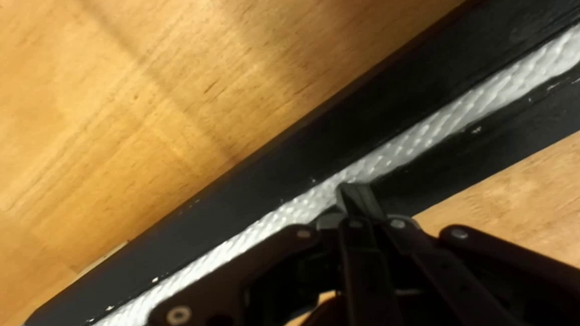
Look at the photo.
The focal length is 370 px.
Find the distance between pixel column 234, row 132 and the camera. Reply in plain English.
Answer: Approximately 0.227 m.
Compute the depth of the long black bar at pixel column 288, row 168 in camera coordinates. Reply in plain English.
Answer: 0.173 m, roughly.
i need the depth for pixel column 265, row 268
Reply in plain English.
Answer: 0.101 m.
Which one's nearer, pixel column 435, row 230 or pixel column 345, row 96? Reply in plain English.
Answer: Pixel column 345, row 96 is closest.
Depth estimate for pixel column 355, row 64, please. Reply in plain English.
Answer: Looks like 0.200 m.
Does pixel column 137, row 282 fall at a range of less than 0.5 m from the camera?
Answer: Yes
